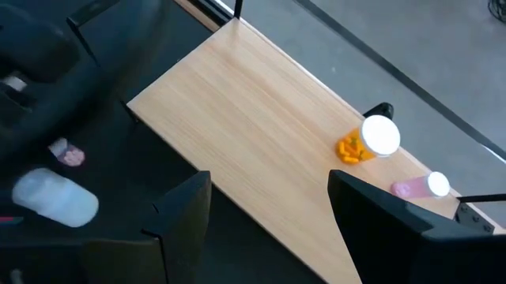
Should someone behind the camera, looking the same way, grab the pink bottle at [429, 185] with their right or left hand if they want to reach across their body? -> left
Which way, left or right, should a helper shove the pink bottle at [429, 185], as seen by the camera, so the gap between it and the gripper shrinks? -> left
